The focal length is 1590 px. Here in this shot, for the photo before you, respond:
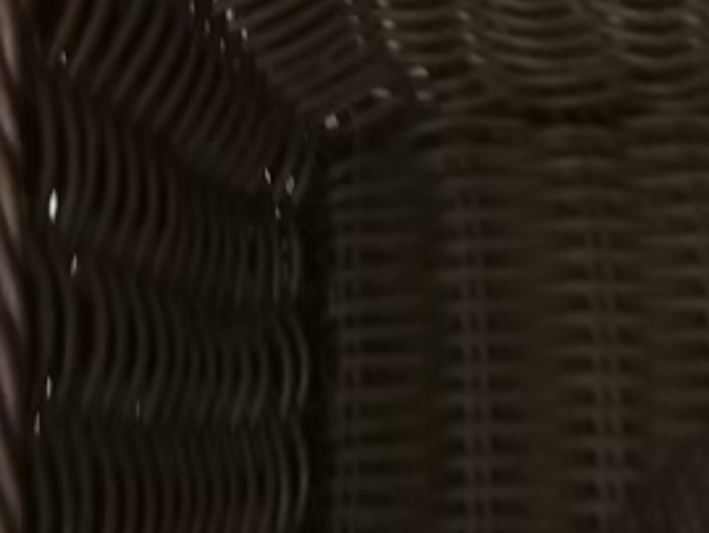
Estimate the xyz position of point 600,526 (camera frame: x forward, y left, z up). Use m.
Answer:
(0.288, -0.045, -0.048)

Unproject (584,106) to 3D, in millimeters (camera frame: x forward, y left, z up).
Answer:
(299, -43, 30)

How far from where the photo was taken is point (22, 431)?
222mm

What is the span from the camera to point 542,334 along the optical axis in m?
0.30

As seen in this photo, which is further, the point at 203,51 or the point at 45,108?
the point at 203,51

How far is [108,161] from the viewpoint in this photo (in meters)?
0.25

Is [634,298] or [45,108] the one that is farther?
[634,298]

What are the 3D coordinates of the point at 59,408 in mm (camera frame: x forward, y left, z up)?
(232, 42, -20)

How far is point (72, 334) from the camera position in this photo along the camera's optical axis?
0.24m

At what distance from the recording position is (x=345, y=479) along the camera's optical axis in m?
0.30

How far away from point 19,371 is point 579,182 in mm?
120

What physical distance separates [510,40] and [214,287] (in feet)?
0.23

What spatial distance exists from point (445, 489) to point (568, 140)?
0.07 metres

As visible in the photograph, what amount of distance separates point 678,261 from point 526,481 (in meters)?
0.05

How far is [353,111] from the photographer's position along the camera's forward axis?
0.30 m

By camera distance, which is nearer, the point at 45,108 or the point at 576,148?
the point at 45,108

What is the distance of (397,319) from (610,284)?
0.04 meters

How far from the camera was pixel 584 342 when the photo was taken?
0.968ft

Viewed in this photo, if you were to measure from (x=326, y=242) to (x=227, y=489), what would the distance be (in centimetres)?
5.6

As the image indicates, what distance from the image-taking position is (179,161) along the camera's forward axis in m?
0.27

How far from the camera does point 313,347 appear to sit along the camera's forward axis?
1.006ft
